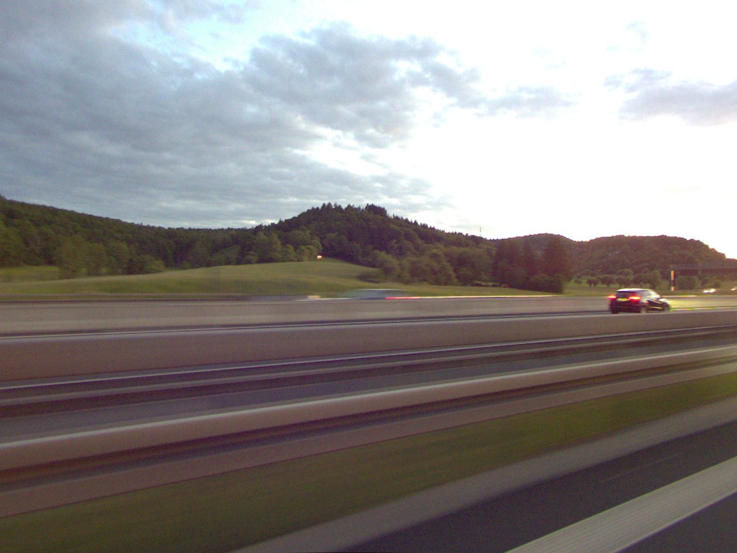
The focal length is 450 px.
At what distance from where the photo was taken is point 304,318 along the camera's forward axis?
1976cm

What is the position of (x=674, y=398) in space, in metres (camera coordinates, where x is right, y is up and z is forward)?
(3.82, -1.47, 5.83)

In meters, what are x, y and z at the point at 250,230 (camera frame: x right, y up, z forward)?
(-1.35, 0.50, 5.12)

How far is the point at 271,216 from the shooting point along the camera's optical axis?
5160 millimetres

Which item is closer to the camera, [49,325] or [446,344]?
[446,344]

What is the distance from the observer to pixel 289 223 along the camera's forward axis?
205 inches

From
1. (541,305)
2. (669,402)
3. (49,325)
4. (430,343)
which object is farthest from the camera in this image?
(541,305)

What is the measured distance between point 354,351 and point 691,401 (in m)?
5.30

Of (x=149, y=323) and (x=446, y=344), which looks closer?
(x=446, y=344)

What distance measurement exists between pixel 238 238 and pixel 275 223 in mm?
470

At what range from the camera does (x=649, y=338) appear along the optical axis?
10.6 metres

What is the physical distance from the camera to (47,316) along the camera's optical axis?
14.7 meters

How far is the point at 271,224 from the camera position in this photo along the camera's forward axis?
511cm

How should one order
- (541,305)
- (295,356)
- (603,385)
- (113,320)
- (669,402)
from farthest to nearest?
(541,305) > (113,320) > (669,402) > (603,385) > (295,356)

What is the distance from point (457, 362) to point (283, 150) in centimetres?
431

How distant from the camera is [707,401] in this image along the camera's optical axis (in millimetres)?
6112

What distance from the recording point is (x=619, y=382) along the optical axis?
450 centimetres

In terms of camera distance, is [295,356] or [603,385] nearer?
[295,356]

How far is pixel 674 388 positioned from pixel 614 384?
81.0 inches

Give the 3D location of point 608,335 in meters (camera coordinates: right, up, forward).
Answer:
(2.67, -0.63, 5.19)

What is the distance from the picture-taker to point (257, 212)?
5.07m

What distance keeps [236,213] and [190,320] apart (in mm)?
13333

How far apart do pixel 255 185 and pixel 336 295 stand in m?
62.2
